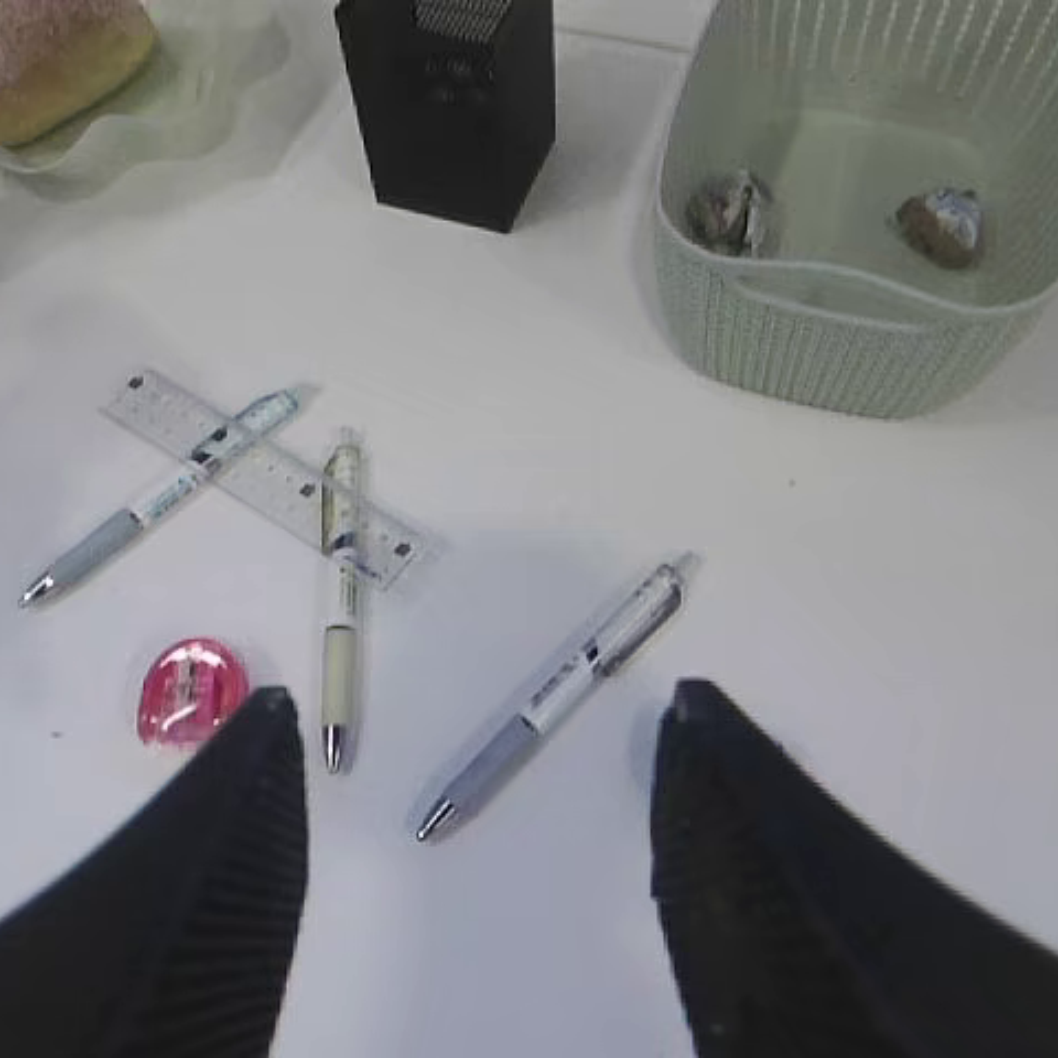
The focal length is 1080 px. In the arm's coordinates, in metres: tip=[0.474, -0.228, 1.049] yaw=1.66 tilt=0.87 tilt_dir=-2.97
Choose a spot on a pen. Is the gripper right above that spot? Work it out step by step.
Pen: pixel (578, 671)
Where the gripper would land: (530, 900)
Error right in the picture: about 0.020 m
Error up in the picture: about 0.078 m
Picture right, in the arm's axes = (cos(yaw), sin(yaw)) = (cos(1.66), sin(1.66)) = (-0.089, 0.996)
Picture up, in the arm's axes = (-sin(yaw), cos(yaw)) = (-0.996, -0.089)
Move = error right * picture right + error up * picture up = 0.020 * (-0.089, 0.996) + 0.078 * (-0.996, -0.089) = (-0.079, 0.013) m
New position = tip + move = (0.474, -0.228) + (-0.079, 0.013) = (0.395, -0.215) m
Length of the move = sqrt((-0.079)^2 + 0.013^2) = 0.080 m
Lined up (within 0.02 m)? 0.080 >= 0.02, so no
